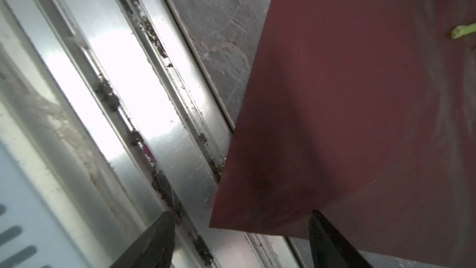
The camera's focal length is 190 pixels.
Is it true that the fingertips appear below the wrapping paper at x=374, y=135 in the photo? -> Yes.
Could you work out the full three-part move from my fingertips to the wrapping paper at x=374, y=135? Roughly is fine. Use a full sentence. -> In the end effector's own frame, reaching the wrapping paper takes a move of 9 cm right, 2 cm up and 4 cm forward.
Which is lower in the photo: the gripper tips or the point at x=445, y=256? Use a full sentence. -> The point at x=445, y=256 is lower in the photo.
